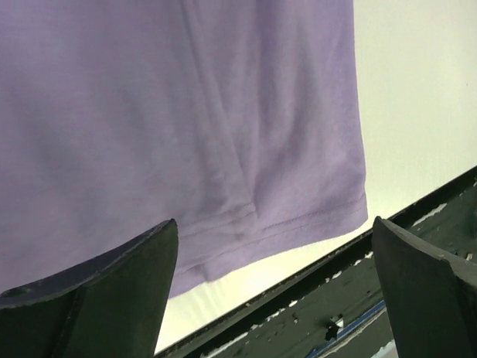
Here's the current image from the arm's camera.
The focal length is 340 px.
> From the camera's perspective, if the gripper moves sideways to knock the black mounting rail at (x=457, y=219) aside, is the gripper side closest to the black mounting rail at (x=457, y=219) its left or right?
right
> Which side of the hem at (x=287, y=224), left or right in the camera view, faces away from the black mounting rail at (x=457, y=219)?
left
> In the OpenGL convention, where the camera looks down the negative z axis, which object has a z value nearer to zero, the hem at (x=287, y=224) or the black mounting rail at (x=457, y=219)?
the hem
